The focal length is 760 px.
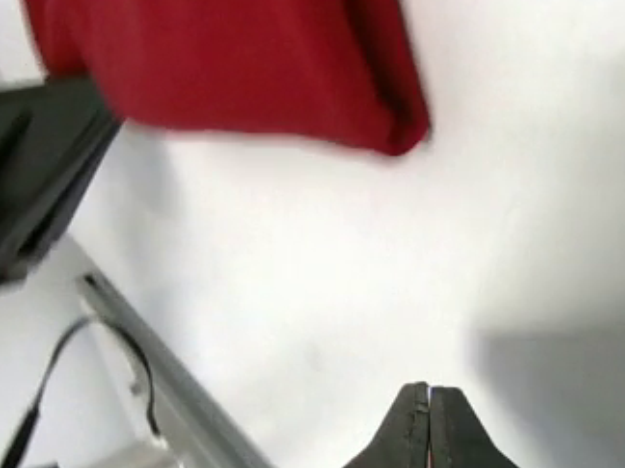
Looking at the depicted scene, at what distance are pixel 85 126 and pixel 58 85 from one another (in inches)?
0.69

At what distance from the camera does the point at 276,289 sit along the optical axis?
0.862 feet

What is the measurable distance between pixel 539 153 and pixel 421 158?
3.5cm

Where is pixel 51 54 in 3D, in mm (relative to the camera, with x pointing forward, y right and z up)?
(297, -95, 65)

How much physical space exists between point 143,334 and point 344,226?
0.447 metres

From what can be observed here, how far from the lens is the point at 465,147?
0.135 m

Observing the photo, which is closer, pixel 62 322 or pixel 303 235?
pixel 303 235

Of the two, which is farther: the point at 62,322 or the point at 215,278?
the point at 62,322

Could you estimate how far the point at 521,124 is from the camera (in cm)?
11.9

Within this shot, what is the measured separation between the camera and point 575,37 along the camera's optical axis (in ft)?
0.339

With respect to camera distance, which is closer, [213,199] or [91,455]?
[213,199]

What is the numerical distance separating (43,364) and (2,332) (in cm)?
6.2

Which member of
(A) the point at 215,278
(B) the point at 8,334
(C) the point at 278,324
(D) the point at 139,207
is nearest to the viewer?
(C) the point at 278,324

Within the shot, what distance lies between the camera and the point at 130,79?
23.0cm

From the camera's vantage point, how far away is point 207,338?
39.8cm

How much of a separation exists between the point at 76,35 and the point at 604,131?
224 mm

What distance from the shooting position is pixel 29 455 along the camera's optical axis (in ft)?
3.085

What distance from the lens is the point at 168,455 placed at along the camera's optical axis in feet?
1.930

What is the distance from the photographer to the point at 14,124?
29.5 cm

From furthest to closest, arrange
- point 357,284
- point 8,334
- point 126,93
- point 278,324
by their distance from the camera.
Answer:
point 8,334, point 278,324, point 126,93, point 357,284

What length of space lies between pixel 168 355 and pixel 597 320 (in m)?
0.448

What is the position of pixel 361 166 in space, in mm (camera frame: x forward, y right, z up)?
(174, 11, 15)

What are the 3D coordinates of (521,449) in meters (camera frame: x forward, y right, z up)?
(0.158, 0.045, -0.047)
